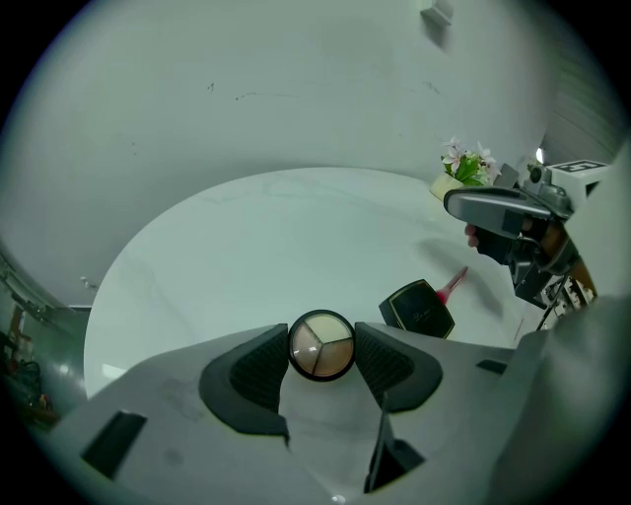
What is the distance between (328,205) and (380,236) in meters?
0.10

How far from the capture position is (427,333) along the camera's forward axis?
0.11 meters

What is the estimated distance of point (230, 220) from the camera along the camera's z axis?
210 millimetres

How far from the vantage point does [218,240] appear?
0.601 ft

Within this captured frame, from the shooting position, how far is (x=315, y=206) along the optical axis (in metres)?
0.25

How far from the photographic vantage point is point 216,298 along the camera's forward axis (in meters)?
0.13

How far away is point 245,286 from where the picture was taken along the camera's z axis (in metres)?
0.15

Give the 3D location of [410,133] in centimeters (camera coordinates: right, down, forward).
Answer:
(28.9, -36.7, 34.3)

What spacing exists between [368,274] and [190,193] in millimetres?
487

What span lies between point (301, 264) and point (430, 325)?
0.488ft

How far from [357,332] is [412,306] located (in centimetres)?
7.5

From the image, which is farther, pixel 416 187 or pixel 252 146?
pixel 416 187

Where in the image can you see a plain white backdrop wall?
(295, 89)

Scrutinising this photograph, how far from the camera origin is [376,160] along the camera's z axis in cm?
39.9

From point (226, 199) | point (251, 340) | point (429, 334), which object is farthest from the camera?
point (226, 199)

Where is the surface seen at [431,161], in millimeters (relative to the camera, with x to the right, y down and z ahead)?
(426, -339, 423)

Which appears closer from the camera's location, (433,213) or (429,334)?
(429,334)

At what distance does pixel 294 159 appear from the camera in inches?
13.85
